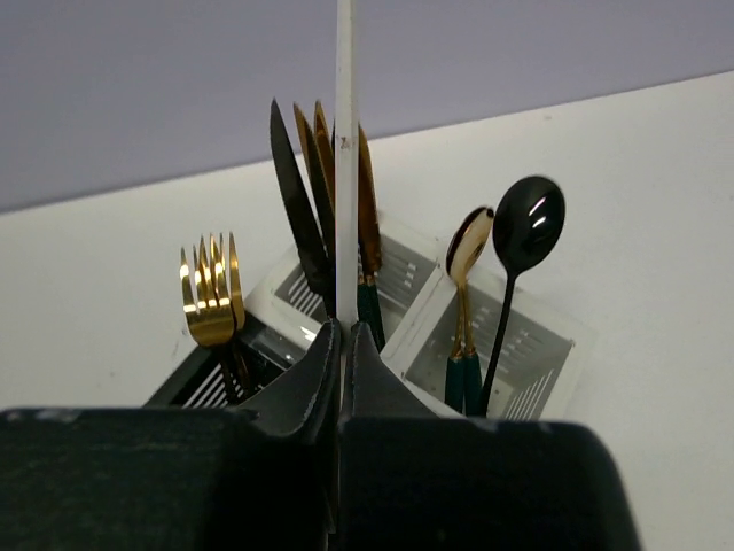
From the viewpoint of this photo, the spot at (x=393, y=32) is 41 cm away.
Between the spot at (x=393, y=32) and the spot at (x=624, y=78), the distance is 33 cm.
The spot at (x=453, y=142) lies at roughly 51 cm from the camera.
From the viewpoint of this photo, the spot at (x=678, y=203) is 49 cm away.
The direct distance between the spot at (x=279, y=121) and the spot at (x=453, y=142) works out to 31 cm.
The distance from the camera to the spot at (x=379, y=333) is 32 cm.
Measured from the camera, the spot at (x=624, y=78) is 55 cm away.
The spot at (x=379, y=333) and the spot at (x=678, y=203) sit about 39 cm from each other.
